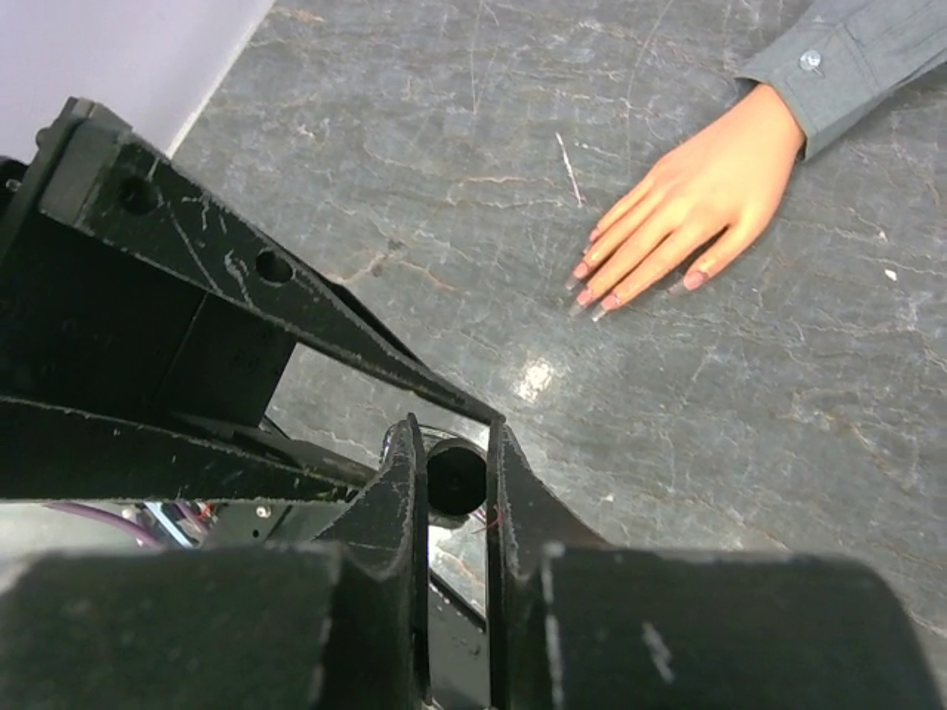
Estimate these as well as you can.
Q: To bring the nails at (607, 302) within the gripper's grasp, should the gripper travel toward the camera image's left side?
(A) yes
(B) no
A: B
Q: If a horizontal line sweeps up the photo from its bottom edge, which would it touch first, the nails at (607, 302) or the grey sleeve at (857, 67)?
(A) the nails
(B) the grey sleeve
A: A
Q: Splitting the photo into two halves along a vertical line through the gripper, is the nails at (607, 302) found in the left or right part?
(A) right
(B) left
A: A
